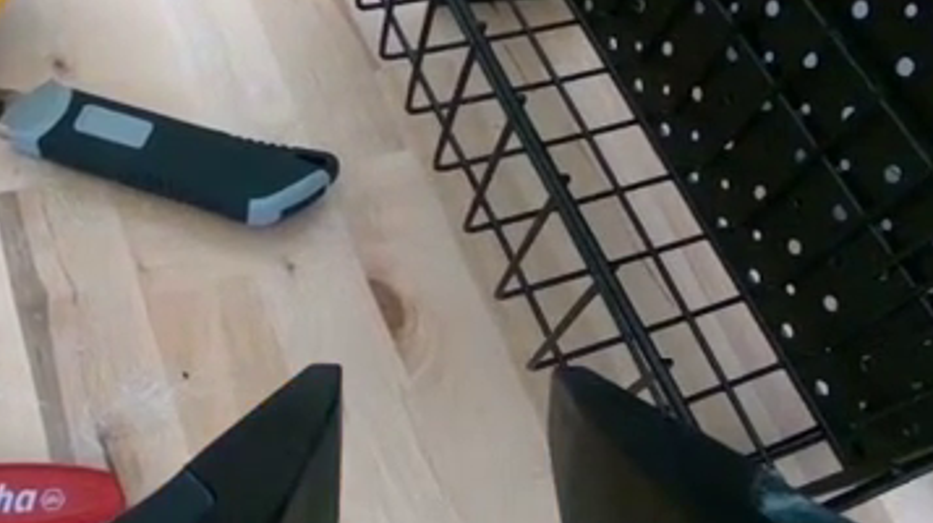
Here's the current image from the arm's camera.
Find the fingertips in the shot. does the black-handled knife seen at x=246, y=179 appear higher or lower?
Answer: Higher.
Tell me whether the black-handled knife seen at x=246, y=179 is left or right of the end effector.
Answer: Left.
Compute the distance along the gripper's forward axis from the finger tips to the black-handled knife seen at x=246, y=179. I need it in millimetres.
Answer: Around 222 millimetres.
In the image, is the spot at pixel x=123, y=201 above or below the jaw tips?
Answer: Above.
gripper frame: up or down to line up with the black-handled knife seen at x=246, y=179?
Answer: Down.
